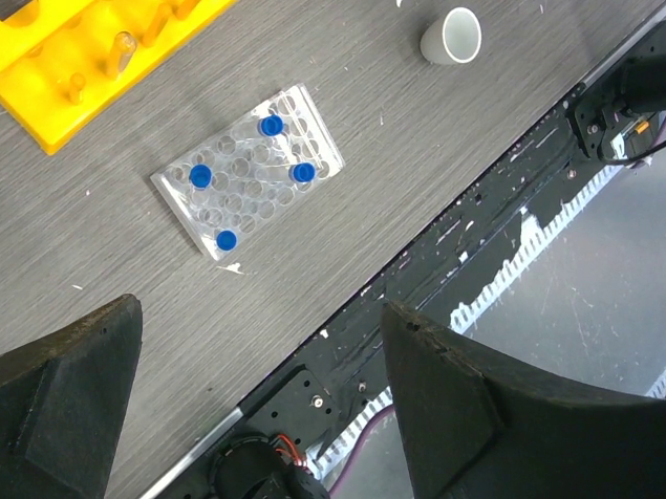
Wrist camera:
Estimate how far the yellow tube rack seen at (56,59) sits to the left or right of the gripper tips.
134 mm left.

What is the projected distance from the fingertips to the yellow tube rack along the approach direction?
200 mm.

